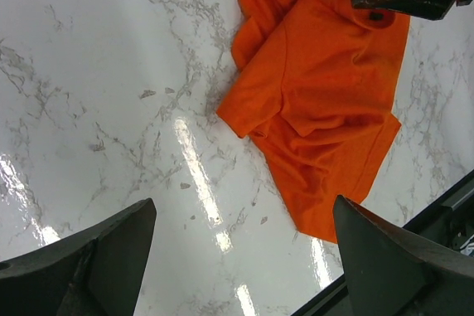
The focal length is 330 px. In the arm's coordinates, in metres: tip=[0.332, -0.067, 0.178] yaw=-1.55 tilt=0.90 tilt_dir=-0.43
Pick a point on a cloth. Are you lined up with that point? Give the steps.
Cloth: pixel (317, 60)
Spot straight below the gripper: (154, 170)
Error right in the image ~ 0.168 m
Error up in the image ~ 0.111 m
Image right, in the arm's axes = (cos(yaw), sin(yaw)) = (cos(-1.55), sin(-1.55)) = (0.021, -1.000)
Image up, in the arm's axes = (-sin(yaw), cos(yaw)) = (1.000, 0.021)
Move = error right * image right + error up * image up = 0.168 * (0.021, -1.000) + 0.111 * (1.000, 0.021) = (0.115, -0.166) m
Target = tip + move = (0.332, -0.067) + (0.115, -0.166) = (0.447, -0.233) m
Distance to move = sqrt(0.115**2 + (-0.166)**2) = 0.202 m
Lined up (within 0.02 m)? 0.202 >= 0.02, so no
